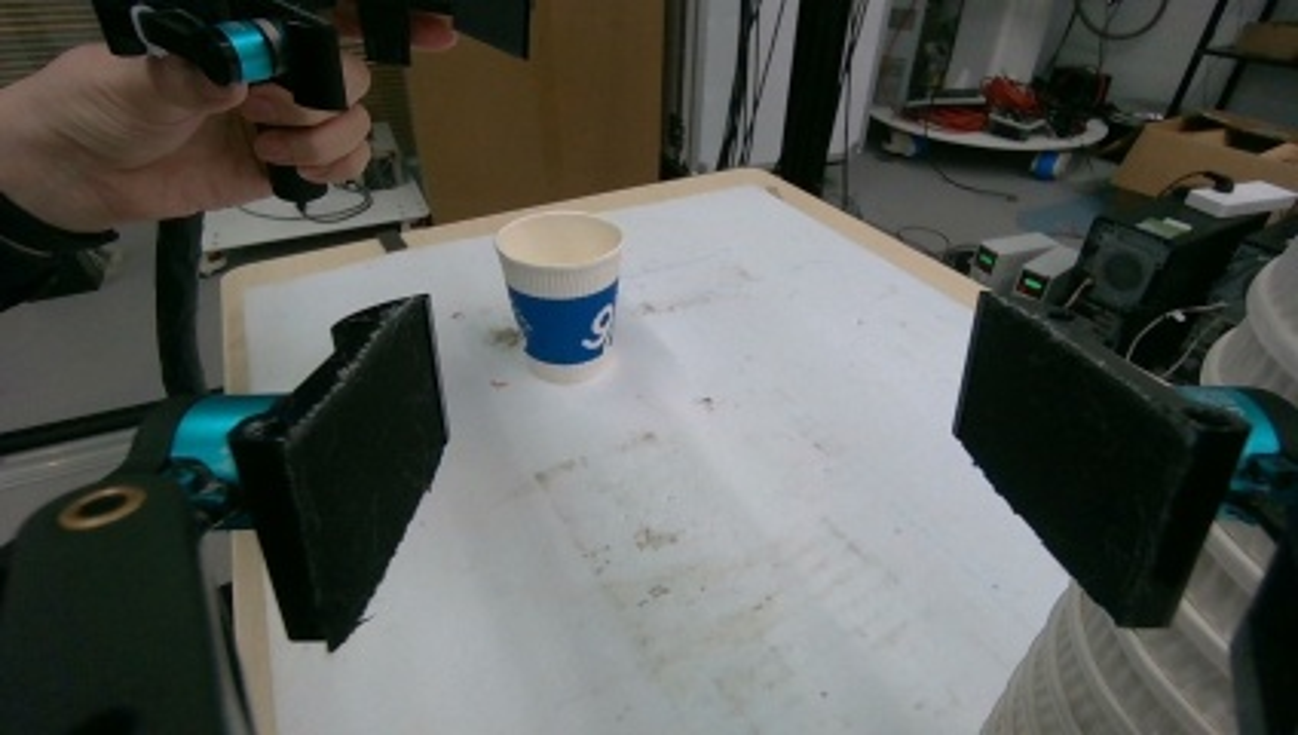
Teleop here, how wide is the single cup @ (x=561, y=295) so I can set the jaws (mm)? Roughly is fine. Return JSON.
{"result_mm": 68}

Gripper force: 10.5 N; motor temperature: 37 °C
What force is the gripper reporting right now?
The gripper is reporting a force of 10.5 N.

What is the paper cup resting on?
A white-topped table

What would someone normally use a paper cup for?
It is normally used for holding a drink, such as coffee or tea.

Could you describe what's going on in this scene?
A paper cup with a blue band stands on a white-topped table, between two black gripper jaws in the foreground. At the upper left, a person's hand is holding a black device with a shiny teal part. Behind the table is a cluttered workspace with cables, cardboard boxes and electronic equipment.

